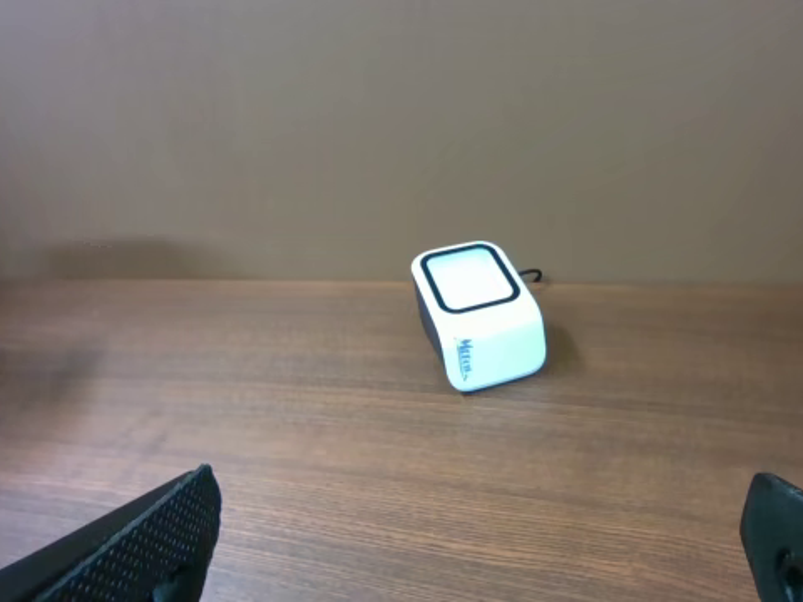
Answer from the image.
1. If I'm looking through this camera, how far away is the white barcode scanner?
44.4 centimetres.
